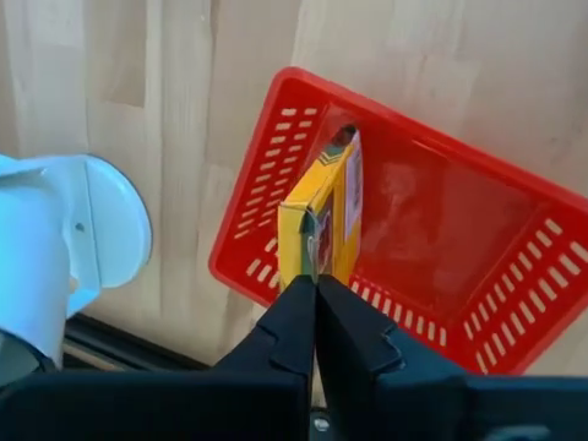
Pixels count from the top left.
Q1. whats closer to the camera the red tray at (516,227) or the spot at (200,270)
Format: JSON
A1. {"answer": "red tray at (516,227)"}

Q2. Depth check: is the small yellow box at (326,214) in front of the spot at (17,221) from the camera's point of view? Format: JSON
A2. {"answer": true}

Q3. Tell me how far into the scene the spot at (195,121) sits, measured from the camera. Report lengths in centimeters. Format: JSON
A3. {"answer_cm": 24.6}

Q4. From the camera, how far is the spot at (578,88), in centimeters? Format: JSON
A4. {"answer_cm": 18.5}

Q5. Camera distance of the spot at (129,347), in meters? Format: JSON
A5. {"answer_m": 0.321}

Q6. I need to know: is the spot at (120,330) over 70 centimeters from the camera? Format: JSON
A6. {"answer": false}

